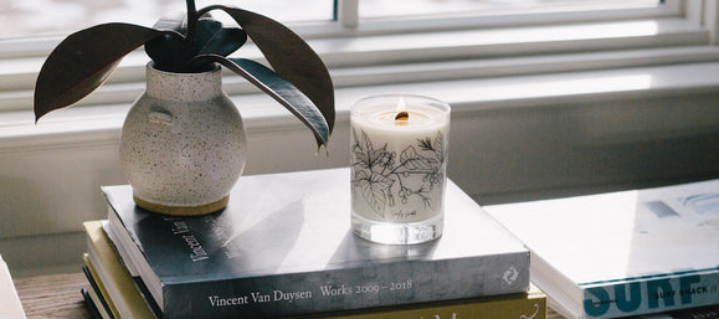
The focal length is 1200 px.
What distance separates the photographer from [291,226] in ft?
3.52

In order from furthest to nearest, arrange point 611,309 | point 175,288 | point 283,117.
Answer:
point 283,117 → point 611,309 → point 175,288

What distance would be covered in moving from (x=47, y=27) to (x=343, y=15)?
362 millimetres

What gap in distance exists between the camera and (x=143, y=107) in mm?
1048

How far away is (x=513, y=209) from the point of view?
129 cm

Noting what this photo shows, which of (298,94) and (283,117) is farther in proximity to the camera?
(283,117)

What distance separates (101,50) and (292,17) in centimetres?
55

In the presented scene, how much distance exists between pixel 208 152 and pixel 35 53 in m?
0.43

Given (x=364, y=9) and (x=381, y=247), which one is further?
(x=364, y=9)

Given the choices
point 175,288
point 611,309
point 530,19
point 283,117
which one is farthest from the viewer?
point 530,19

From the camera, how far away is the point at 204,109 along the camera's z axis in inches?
41.0

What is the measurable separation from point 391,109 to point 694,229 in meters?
0.38

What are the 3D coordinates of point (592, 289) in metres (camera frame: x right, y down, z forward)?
(0.21, 0.12, 1.11)

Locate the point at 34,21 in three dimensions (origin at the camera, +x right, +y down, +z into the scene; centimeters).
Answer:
(-39, -16, 140)

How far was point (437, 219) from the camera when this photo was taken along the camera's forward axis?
3.46 ft

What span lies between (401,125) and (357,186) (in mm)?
69

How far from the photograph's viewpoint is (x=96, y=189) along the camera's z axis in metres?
1.31

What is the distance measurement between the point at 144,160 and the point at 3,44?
41cm

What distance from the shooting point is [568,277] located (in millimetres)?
1136

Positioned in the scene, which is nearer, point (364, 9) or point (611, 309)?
point (611, 309)

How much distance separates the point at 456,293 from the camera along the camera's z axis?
1025 millimetres

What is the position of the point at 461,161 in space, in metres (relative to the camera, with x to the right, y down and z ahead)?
(0.12, 0.00, 1.45)

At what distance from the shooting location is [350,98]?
1.40 m
